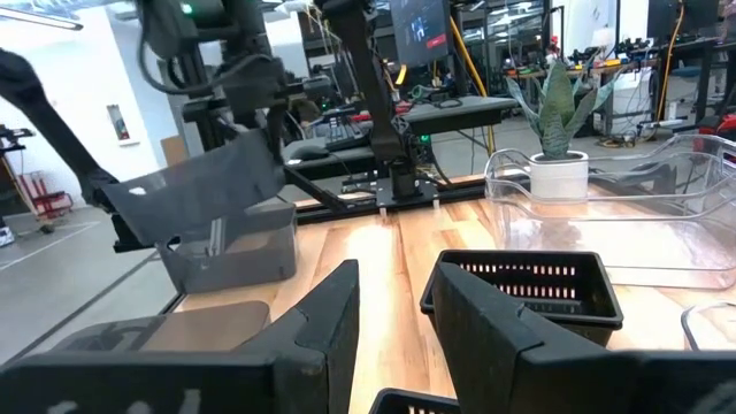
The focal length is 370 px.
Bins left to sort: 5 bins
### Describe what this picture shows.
A gripper's view of a wooden work table with black and clear plastic containers and a potted plant, while a black robot arm holds a grey translucent plastic piece in a cluttered workshop.

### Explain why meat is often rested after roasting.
Resting lets the juices settle back into the meat so it stays moist when sliced.

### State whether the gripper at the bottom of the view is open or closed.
Open

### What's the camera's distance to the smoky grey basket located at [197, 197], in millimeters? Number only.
464

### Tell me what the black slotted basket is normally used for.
Storing and organizing small items

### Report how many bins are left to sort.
5 bins

